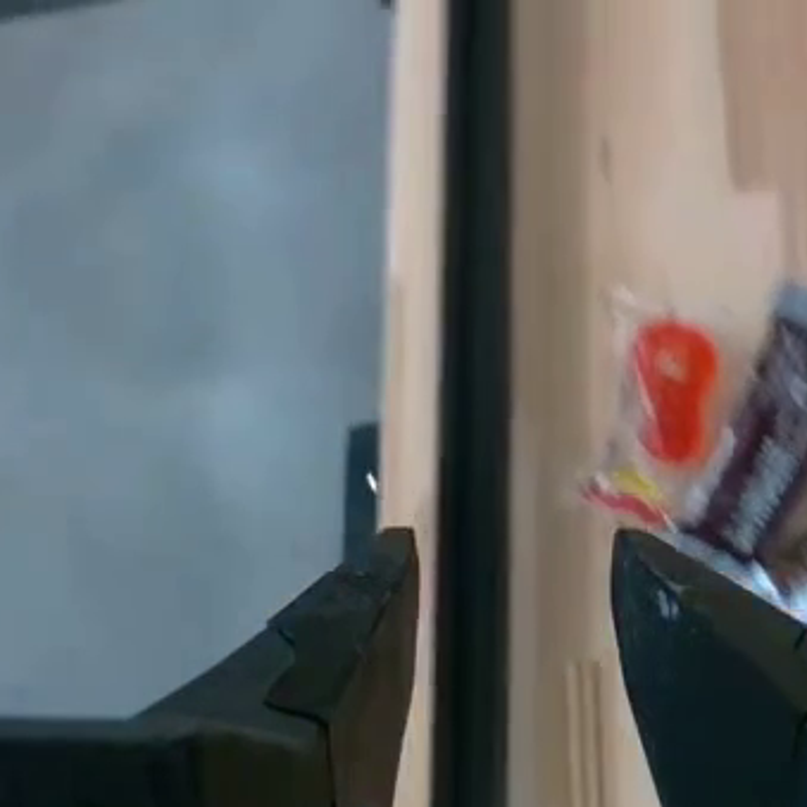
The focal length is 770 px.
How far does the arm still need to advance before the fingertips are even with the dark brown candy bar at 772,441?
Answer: Something like 10.6 cm.
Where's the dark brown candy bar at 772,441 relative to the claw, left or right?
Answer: Right for the dark brown candy bar at 772,441.
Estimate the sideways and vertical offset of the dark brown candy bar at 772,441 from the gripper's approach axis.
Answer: You'd move 7.9 cm to the right and 2.0 cm down.
